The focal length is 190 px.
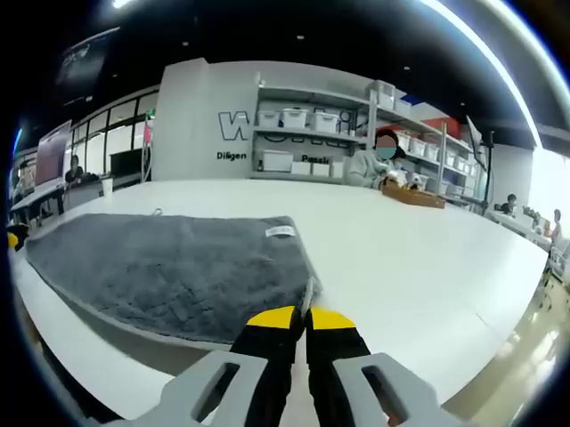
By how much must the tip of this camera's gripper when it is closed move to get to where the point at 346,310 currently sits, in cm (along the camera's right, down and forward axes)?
(4.1, 3.5, 4.5)

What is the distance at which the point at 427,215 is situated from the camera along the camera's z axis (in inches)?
24.81

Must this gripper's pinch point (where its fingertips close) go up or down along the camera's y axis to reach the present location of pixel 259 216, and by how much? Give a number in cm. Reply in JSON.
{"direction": "up", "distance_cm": 6.7}

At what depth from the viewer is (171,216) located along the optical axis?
14.31 inches

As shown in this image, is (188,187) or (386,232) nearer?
(386,232)

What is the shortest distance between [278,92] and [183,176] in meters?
1.870

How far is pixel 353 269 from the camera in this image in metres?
0.250

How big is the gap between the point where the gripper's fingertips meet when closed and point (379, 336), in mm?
82

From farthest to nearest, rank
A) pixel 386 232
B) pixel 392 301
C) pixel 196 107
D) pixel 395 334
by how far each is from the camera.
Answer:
pixel 196 107, pixel 386 232, pixel 392 301, pixel 395 334

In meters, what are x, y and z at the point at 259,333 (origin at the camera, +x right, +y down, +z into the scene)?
(-0.018, 0.056, 0.081)

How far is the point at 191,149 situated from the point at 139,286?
2914 mm

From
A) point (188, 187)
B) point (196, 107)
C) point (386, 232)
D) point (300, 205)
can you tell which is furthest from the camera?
point (196, 107)

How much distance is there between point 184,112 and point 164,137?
505 millimetres

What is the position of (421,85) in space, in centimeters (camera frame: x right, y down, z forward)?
(222.3, -239.3, 207.9)

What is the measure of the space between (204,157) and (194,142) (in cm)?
30.2

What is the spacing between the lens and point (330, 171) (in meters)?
2.525

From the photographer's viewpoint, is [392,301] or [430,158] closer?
[392,301]

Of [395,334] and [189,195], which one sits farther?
[189,195]

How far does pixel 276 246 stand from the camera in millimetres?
285

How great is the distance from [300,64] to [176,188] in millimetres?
2843

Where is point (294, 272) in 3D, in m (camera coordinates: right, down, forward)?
(-0.001, 0.062, 0.223)

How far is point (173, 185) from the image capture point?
0.870 metres

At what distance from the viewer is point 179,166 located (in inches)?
96.38

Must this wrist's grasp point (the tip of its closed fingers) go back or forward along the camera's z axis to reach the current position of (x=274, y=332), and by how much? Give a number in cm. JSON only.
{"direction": "back", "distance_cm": 4.6}

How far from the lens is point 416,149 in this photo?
2.304 metres

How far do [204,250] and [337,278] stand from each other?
0.188m

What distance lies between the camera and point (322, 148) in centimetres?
271.9
